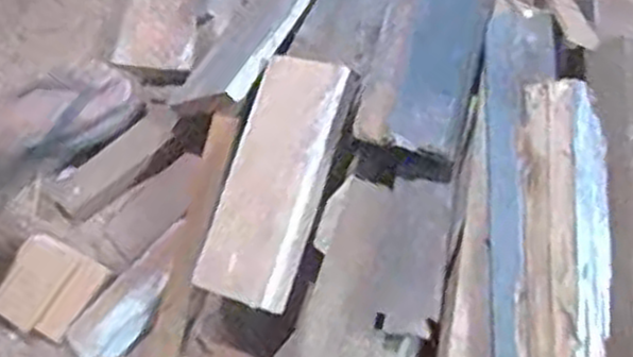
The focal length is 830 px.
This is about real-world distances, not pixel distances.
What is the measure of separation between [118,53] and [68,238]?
0.848 feet

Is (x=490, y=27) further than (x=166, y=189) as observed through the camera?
No

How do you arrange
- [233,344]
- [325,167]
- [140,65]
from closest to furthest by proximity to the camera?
[325,167]
[233,344]
[140,65]

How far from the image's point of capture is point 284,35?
105.6cm

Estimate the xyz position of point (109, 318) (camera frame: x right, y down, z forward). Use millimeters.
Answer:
(-253, 172, 1072)

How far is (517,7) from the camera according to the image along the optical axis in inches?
38.13

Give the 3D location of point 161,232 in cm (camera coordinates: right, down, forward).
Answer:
(-19.7, 6.9, 110.7)

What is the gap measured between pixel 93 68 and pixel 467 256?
565mm

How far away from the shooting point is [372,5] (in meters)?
1.01

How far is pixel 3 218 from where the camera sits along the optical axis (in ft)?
3.83

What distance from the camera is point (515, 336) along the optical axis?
877 mm

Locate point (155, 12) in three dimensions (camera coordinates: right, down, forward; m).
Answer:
(-0.220, -0.229, 1.171)

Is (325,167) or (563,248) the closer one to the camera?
(563,248)

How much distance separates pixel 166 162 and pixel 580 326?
583 millimetres

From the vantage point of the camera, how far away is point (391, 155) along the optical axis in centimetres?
93.5

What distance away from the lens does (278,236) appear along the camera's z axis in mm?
935

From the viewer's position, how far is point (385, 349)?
0.89 meters

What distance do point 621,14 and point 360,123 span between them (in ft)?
1.21

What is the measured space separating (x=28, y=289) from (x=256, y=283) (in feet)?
1.16

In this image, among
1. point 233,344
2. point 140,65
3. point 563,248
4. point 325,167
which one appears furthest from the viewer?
point 140,65

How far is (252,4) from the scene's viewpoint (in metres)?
1.15

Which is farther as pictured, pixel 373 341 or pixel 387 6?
pixel 387 6

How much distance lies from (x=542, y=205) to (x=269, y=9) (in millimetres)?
467
